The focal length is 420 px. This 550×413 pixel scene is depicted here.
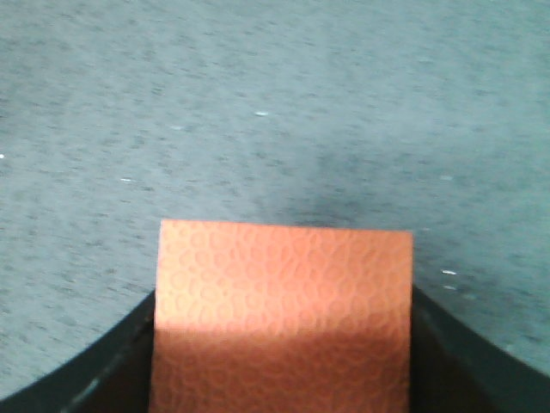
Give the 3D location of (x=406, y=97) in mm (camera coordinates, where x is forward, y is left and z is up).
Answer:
(249, -78, 58)

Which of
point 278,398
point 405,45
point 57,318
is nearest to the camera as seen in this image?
point 278,398

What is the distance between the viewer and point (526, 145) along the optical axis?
23.7 cm

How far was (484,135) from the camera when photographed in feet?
0.788

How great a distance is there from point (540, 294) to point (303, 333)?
176 mm

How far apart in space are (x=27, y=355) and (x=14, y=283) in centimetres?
4.0

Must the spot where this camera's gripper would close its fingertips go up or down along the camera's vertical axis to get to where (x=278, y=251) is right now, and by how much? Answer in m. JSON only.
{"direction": "up", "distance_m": 0.019}

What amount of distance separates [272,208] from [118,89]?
4.84 inches

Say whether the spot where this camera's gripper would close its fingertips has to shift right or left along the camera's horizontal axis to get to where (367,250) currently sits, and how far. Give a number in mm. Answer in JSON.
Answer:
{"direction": "right", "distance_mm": 19}

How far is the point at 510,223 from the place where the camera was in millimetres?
226

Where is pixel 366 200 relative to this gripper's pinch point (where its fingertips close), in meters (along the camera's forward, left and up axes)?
(0.118, -0.049, 0.030)

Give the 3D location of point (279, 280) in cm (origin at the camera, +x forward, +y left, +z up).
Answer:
(9.8, -0.2, -1.9)

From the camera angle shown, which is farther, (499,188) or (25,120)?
(25,120)

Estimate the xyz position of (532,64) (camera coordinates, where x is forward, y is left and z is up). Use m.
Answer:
(0.250, -0.152, 0.078)

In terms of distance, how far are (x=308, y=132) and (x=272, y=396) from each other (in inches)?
6.93

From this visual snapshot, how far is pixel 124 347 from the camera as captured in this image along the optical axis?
81 millimetres

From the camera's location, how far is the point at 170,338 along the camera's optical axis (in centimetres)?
9.5

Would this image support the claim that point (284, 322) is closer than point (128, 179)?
Yes

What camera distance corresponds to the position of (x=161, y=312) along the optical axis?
9.7 centimetres

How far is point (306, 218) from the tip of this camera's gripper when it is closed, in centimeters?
12.0

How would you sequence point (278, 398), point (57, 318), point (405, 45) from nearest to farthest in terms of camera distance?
point (278, 398), point (57, 318), point (405, 45)

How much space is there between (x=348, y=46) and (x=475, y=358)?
22.3cm

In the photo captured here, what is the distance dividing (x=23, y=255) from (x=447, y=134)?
0.248 metres

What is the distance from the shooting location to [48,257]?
0.779 feet

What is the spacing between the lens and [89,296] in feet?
0.755

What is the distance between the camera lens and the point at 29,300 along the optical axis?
232mm

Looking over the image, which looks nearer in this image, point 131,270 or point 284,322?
point 284,322
